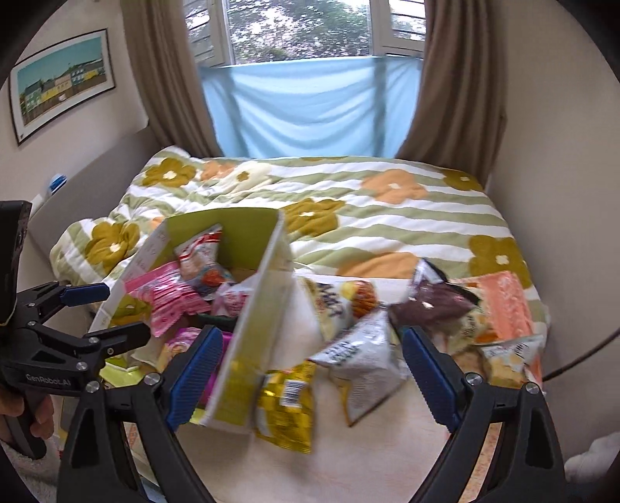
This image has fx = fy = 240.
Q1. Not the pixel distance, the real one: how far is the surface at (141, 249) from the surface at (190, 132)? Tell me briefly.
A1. About 129.6 cm apart.

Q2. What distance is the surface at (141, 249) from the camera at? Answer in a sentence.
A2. It's 34.0 cm away.

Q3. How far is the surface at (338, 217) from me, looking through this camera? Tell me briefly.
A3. Depth: 82.5 cm.

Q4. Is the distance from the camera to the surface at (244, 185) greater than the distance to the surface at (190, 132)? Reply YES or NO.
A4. NO

